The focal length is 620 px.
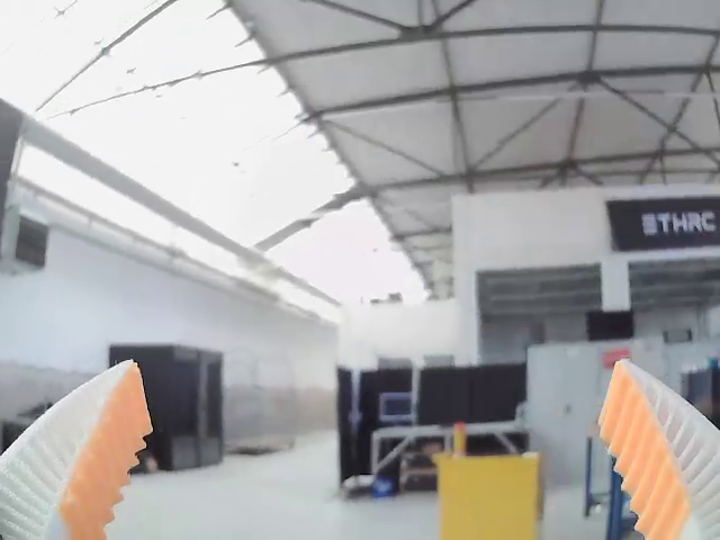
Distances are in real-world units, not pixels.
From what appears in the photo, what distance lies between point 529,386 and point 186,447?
13.843 ft

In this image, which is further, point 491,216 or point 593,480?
point 491,216

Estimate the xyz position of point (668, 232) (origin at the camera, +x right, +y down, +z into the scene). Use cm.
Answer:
(387.9, -66.3, 713.3)

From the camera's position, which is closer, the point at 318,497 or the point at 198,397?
the point at 318,497

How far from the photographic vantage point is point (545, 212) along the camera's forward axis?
8169 mm

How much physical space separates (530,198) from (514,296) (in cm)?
143.0

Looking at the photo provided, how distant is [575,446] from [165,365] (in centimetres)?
491.8

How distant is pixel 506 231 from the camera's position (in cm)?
828.1

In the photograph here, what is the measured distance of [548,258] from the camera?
26.064 ft

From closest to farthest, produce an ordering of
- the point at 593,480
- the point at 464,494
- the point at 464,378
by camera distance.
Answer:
1. the point at 464,494
2. the point at 593,480
3. the point at 464,378

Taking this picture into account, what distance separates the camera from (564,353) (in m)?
6.582

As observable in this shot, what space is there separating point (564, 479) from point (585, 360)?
4.437 ft

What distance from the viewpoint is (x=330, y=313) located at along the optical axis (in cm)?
1098.4

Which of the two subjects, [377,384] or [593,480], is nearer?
[593,480]

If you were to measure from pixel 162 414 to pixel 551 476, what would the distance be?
4.594 metres

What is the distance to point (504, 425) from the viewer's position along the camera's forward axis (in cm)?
639.3

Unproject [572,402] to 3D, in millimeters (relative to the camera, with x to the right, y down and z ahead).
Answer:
(2217, 1295, 6345)

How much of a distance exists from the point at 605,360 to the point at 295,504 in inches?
143.68

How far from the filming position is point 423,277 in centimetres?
1019.8

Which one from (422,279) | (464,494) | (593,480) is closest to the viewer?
(464,494)

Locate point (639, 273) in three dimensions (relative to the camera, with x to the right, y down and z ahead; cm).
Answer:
(346.0, -12.3, 725.0)

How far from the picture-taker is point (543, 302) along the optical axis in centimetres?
782.8

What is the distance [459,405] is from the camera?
6.679 meters
